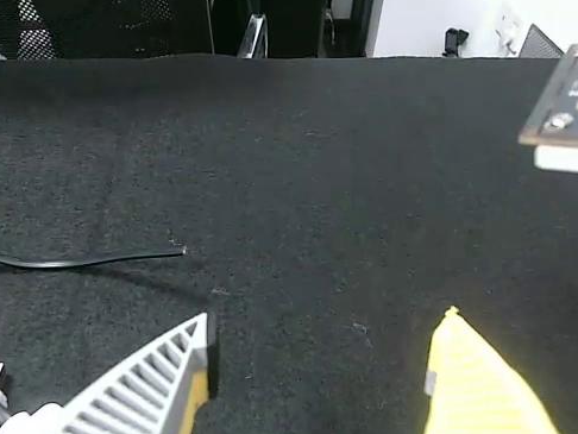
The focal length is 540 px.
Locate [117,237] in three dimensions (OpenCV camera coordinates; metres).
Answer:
(-0.088, 0.010, 0.270)

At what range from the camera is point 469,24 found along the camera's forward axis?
5.645 ft

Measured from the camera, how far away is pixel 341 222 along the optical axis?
289 millimetres

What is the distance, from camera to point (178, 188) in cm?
30.0

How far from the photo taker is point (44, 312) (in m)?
0.233

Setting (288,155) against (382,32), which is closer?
(288,155)

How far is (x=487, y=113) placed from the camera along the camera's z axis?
1.227 feet

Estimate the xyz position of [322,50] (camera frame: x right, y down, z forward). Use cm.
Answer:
(10.3, -51.4, 170.7)

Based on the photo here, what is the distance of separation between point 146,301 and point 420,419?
12.5 centimetres

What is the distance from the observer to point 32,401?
20.3 cm

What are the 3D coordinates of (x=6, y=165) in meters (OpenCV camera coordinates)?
(-0.164, -0.030, 0.304)

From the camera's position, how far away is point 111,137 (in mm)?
331

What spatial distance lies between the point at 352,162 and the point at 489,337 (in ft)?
0.423

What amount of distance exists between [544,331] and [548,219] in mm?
77

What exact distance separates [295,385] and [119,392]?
137mm

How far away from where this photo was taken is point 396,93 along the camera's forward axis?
1.271 feet

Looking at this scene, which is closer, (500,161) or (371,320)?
(371,320)

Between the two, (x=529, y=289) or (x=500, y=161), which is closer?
(x=529, y=289)

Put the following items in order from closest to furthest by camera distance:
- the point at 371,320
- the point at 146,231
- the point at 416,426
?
the point at 416,426 → the point at 371,320 → the point at 146,231

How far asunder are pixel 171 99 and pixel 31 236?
0.144m

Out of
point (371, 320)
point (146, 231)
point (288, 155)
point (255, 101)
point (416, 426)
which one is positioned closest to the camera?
point (416, 426)

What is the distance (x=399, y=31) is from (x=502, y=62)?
4.607 ft

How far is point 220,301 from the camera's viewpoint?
245mm
